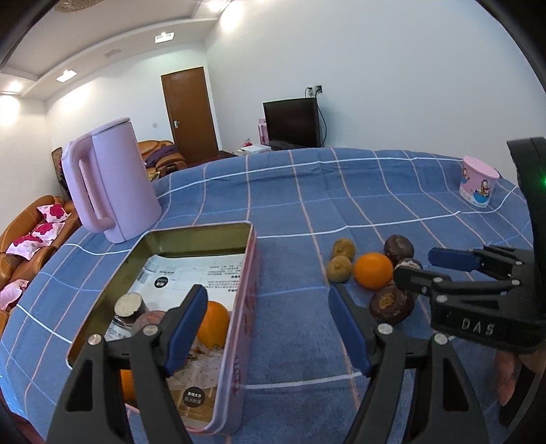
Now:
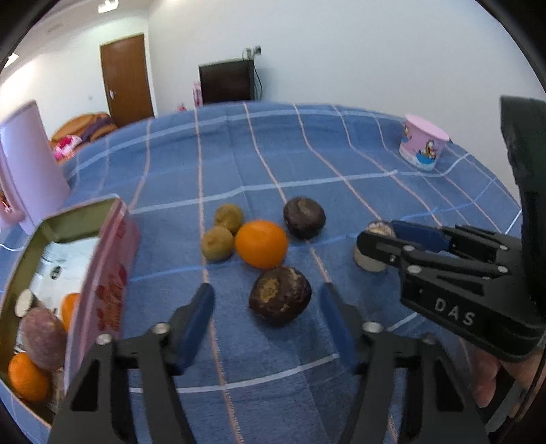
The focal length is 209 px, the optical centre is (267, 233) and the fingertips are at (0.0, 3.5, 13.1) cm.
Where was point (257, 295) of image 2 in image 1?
[377, 303]
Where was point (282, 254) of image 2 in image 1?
[389, 277]
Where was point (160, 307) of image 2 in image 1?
[295, 317]
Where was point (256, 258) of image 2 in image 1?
[370, 280]
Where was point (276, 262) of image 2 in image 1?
[385, 283]
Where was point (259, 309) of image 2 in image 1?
[376, 314]
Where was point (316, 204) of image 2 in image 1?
[407, 240]
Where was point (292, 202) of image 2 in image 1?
[391, 239]
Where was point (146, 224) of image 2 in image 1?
[267, 250]
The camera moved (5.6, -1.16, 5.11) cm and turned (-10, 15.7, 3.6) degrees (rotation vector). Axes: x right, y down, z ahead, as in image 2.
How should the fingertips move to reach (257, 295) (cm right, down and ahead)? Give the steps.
In image 1: (377, 303)
Lens distortion: too large to triangulate
Estimated depth ~ 12.5 cm
Right of the camera = (x - centre x) * depth / focal length = (257 - 267) * 12.5 / 209 = -0.6 cm
Down from the camera = (y - centre y) * depth / focal length = (295 - 233) * 12.5 / 209 = 3.7 cm
Offset = (right, down, depth) - fingertips = (-0.6, 3.7, 12.5) - (0.0, 3.5, 13.1) = (-0.6, 0.2, -0.6) cm
Would closing now pinch that exact spot? yes
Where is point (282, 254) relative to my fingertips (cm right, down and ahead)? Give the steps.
In image 1: (389, 277)
Lens distortion: too large to triangulate
Estimated depth ~ 14.8 cm
Right of the camera = (x - centre x) * depth / focal length = (282 - 267) * 14.8 / 209 = 1.1 cm
Down from the camera = (y - centre y) * depth / focal length = (254 - 233) * 14.8 / 209 = 1.5 cm
Offset = (right, down, depth) - fingertips = (1.1, 1.5, 14.8) - (0.0, 3.5, 13.1) = (1.1, -2.0, 1.7) cm
Would closing now pinch that exact spot? no
